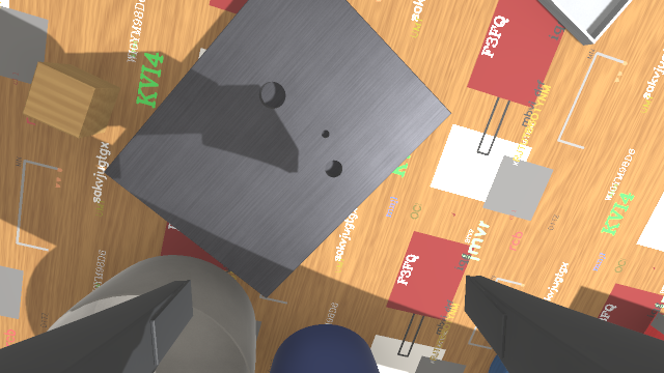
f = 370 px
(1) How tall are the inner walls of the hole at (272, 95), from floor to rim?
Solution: ~0.5 inches
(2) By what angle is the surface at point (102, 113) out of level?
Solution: ~90 degrees
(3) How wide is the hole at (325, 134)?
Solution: ~0.2 inches
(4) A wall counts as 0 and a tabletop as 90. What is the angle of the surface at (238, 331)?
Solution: ~3 degrees
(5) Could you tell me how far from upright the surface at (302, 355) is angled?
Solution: ~5 degrees
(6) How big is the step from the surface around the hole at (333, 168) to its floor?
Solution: ~0.4 inches
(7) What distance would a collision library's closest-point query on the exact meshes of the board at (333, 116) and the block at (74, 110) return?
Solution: ~0.7 inches
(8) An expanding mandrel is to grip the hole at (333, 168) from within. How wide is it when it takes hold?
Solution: ~0.4 inches
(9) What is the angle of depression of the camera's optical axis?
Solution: ~74 degrees
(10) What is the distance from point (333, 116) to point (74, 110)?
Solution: ~5.6 inches
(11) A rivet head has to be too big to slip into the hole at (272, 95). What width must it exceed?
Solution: ~0.6 inches
